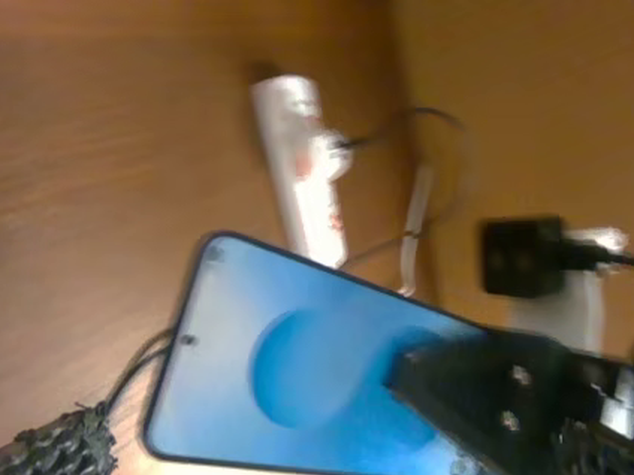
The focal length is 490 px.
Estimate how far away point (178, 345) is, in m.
0.150
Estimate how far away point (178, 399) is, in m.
0.150
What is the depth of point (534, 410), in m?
0.217
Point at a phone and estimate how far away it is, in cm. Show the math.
Location: (272, 401)
Edges: (308, 472), (328, 270)
Size in the image = sqrt((328 - 308)^2 + (472 - 270)^2) = 203 px
True size: about 7.4 cm
Depth = focal length * true size / size in the image = 490 * 7.4 / 203 = 17.9 cm
